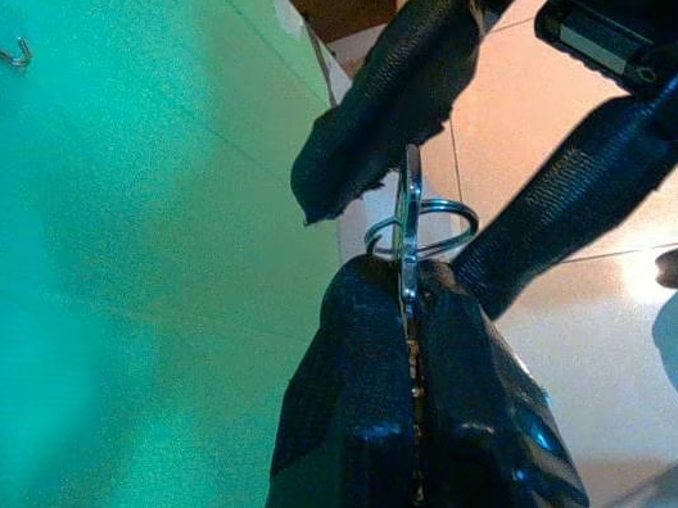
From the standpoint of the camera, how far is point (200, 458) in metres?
0.274

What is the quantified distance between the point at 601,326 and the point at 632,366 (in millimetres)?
73

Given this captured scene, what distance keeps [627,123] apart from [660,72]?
0.58 inches

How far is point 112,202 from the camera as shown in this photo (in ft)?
0.843

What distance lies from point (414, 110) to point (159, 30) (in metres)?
0.251

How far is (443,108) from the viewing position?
130 millimetres

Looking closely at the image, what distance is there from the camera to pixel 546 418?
0.214ft

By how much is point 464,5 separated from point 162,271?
0.212 m

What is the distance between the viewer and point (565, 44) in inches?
5.08

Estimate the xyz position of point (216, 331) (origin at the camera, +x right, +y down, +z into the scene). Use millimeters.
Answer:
(-71, 45, 304)

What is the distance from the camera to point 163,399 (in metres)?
0.261

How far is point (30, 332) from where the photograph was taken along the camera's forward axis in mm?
208

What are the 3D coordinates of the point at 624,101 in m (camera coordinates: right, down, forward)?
(0.059, -0.031, 0.105)

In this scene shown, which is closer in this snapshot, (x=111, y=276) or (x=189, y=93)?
(x=111, y=276)

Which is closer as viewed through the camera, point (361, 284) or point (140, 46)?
point (361, 284)

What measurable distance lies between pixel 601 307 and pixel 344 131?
0.842 metres

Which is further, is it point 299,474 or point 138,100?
point 138,100

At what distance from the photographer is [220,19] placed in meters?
0.375

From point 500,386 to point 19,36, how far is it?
25.5 centimetres

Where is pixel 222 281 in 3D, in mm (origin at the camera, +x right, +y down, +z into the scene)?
(-70, 17, 318)

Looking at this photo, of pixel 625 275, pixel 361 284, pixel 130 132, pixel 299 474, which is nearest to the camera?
pixel 299 474

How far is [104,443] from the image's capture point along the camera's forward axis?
227 mm

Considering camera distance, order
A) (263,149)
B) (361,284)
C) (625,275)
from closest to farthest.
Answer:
(361,284) < (263,149) < (625,275)
